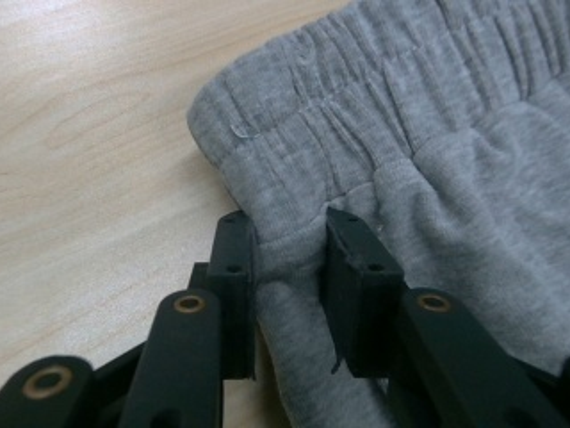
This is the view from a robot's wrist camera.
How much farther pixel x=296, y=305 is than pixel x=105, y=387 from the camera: 34 mm.
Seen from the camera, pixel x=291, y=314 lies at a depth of 94 mm.
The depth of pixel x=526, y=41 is 123 mm.
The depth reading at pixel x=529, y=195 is 115 mm.
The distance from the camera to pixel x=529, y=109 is 122 mm.
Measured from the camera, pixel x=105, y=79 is 133 mm away.
